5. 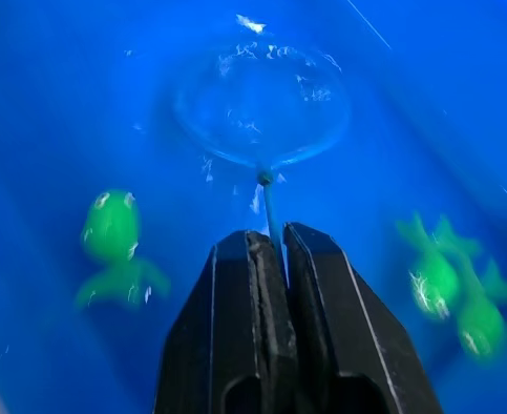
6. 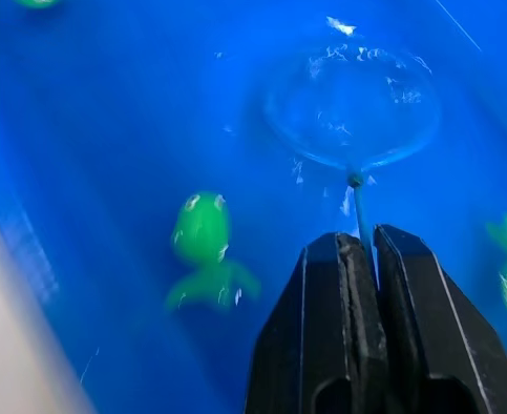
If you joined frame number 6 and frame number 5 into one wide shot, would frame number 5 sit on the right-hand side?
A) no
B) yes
B
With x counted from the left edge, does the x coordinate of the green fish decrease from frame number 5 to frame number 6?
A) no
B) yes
A
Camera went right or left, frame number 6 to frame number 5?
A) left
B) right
B
